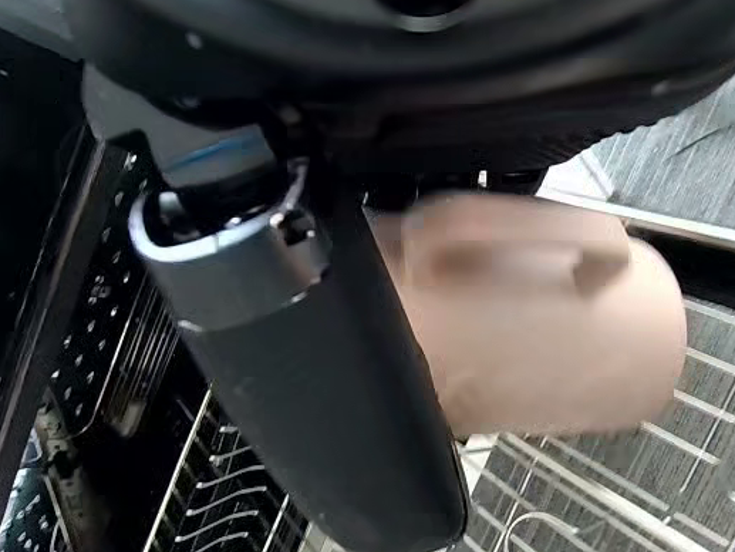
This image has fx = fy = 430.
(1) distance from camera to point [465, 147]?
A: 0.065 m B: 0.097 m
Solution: A
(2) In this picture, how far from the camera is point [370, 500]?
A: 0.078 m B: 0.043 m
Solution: A
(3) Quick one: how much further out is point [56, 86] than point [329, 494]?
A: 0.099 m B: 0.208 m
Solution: A
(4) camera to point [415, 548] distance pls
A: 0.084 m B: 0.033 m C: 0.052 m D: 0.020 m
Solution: A
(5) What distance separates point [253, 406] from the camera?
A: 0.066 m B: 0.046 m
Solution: A
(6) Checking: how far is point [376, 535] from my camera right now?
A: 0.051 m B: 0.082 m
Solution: B
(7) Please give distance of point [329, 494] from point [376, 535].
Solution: 0.015 m
